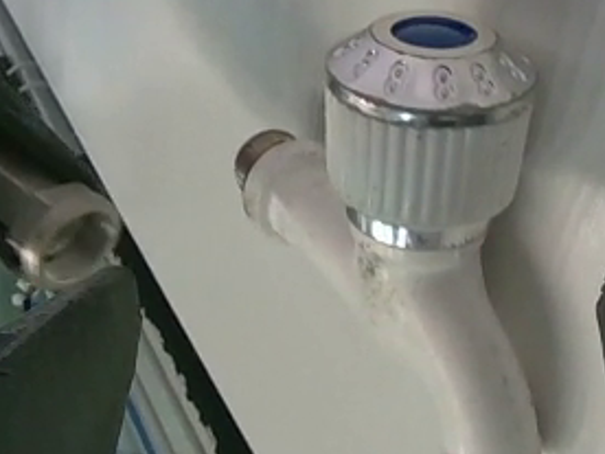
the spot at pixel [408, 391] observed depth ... 21.5 cm
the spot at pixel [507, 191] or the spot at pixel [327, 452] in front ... the spot at pixel [507, 191]
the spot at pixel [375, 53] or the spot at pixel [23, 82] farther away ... the spot at pixel [23, 82]
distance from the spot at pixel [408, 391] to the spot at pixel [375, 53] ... 10.1 cm
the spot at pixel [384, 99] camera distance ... 14.1 cm
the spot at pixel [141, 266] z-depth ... 40.1 cm
